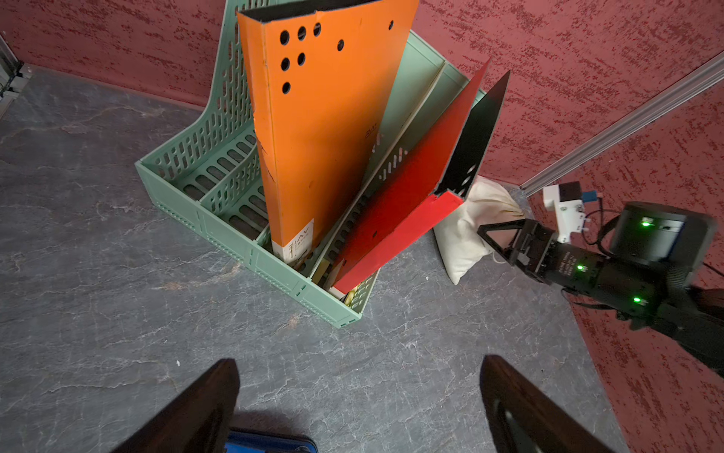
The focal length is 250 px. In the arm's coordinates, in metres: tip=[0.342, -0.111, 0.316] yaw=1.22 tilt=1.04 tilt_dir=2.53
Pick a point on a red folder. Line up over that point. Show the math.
Red folder: at (373, 242)
Where the gripper would land: (266, 377)
Gap right in the picture: about 0.053 m
Gap up in the picture: about 0.099 m
Picture right, in the arm's axes = (cos(yaw), sin(yaw)) = (cos(1.22), sin(1.22)) = (0.344, 0.939)
Picture up, in the arm's axes = (-sin(yaw), cos(yaw)) = (-0.939, 0.344)
Move = gap right * picture right + gap up * picture up = 0.053 * (0.344, 0.939) + 0.099 * (-0.939, 0.344) = (-0.075, 0.084) m
Target = tip + move = (0.342, -0.111) + (-0.075, 0.084) = (0.267, -0.027) m
Distance to move = sqrt((-0.075)^2 + 0.084^2) = 0.113 m
Lined up before moving (within 0.02 m)? 0.113 >= 0.02, so no
